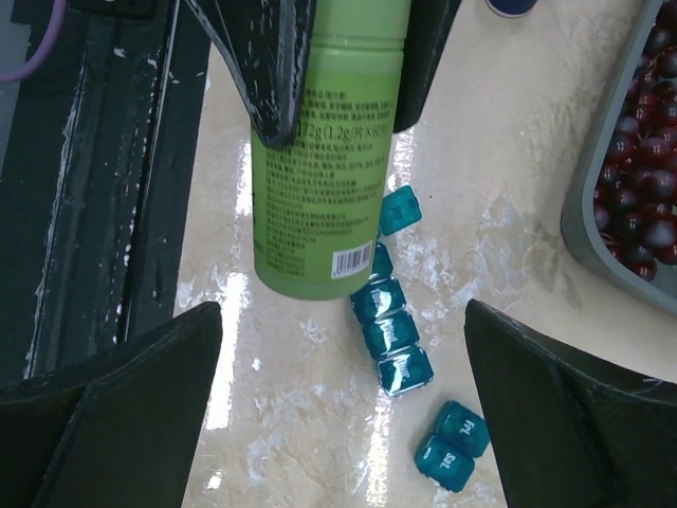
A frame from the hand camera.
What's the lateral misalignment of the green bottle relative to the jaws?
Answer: left 0.3 in
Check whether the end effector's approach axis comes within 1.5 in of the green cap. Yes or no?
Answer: no
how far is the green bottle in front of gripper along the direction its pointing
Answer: ~0.8 in
